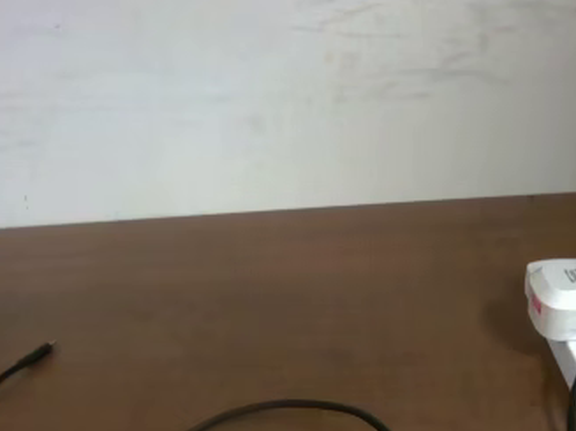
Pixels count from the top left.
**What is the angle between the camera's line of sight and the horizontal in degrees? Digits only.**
23

